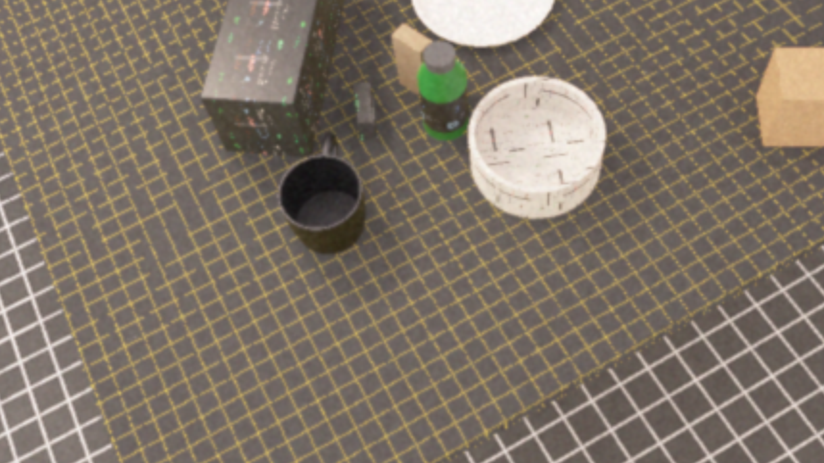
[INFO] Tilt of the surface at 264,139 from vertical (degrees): 0°
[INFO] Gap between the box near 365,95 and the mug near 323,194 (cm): 2.7 centimetres
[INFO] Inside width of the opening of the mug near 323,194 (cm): 7.7 centimetres
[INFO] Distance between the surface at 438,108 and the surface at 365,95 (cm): 9.0 centimetres
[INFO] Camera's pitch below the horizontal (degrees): 64°
